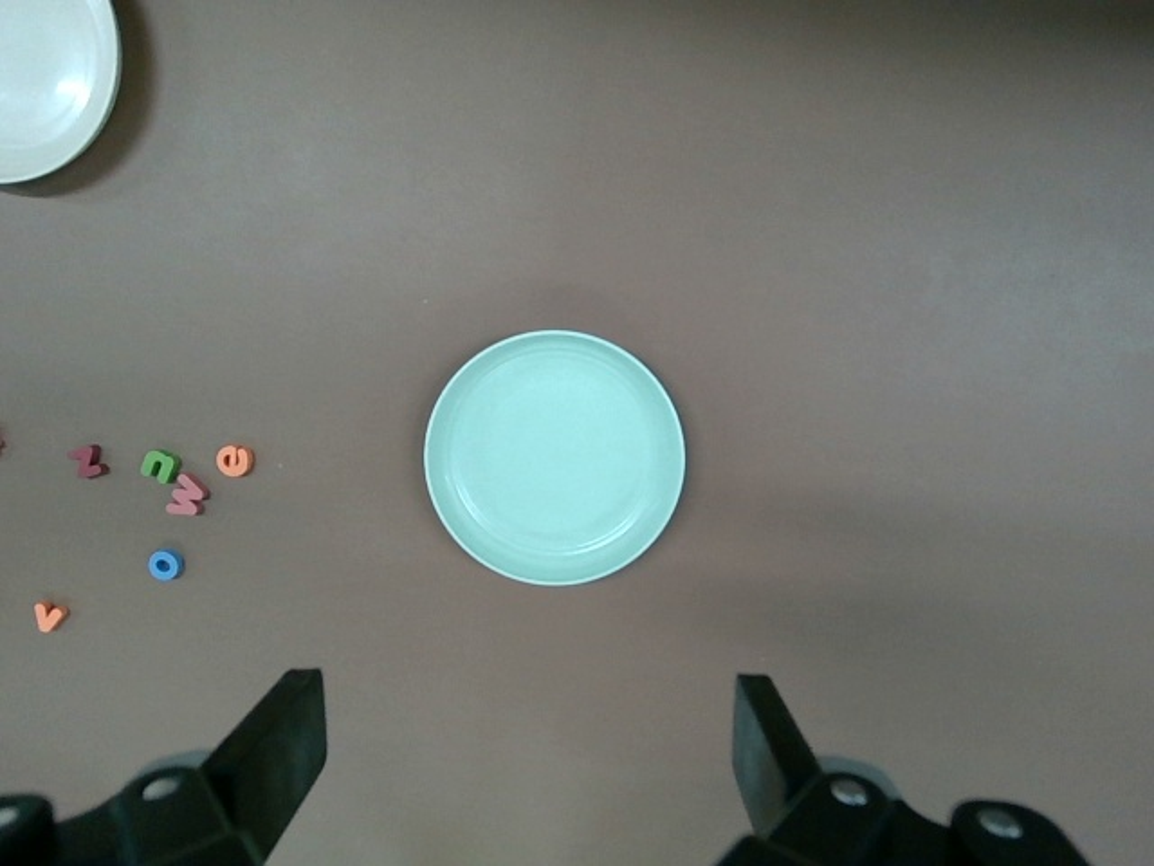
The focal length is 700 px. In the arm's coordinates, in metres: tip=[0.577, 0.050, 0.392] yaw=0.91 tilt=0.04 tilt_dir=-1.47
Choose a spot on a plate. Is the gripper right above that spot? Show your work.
Plate: pixel (554, 442)
Where the gripper would land: (577, 440)
Offset right in the picture ≈ -0.018 m
Offset up in the picture ≈ -0.001 m
Picture right, in the arm's axes = (cos(yaw), sin(yaw)) = (cos(0.91), sin(0.91)) = (0.614, 0.790)
Picture up, in the arm's axes = (-sin(yaw), cos(yaw)) = (-0.790, 0.614)
Move = offset right * picture right + offset up * picture up = -0.018 * (0.614, 0.790) + (-0.001) * (-0.790, 0.614) = (-0.010, -0.015) m
Target = tip + move = (0.577, 0.050) + (-0.010, -0.015) = (0.567, 0.035) m
Length of the move = sqrt((-0.010)^2 + (-0.015)^2) = 0.018 m
Lined up (within 0.02 m)? 0.018 < 0.02, so yes
